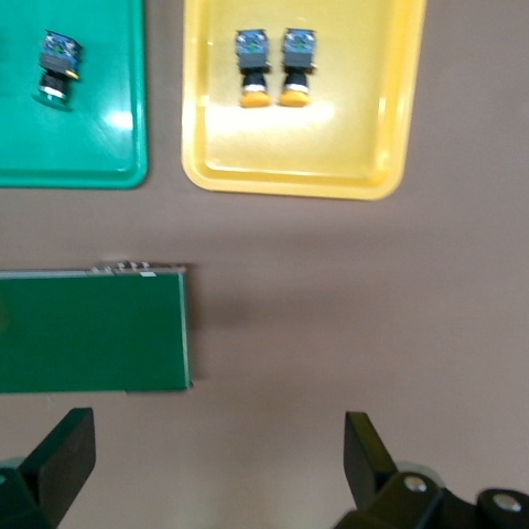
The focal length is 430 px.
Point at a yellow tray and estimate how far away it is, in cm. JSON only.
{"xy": [338, 148], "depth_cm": 53.5}
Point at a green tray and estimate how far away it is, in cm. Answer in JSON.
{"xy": [0, 138], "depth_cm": 52.5}
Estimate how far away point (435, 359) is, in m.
0.598
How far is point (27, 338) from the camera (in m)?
0.512
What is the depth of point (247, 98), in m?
0.500
